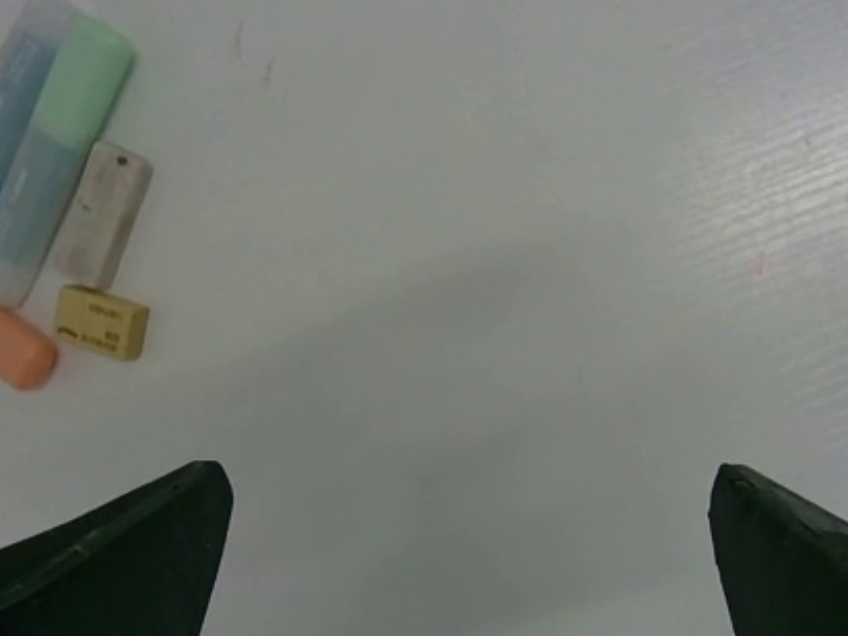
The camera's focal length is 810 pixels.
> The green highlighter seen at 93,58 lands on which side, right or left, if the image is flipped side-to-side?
right
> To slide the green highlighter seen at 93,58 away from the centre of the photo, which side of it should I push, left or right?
right
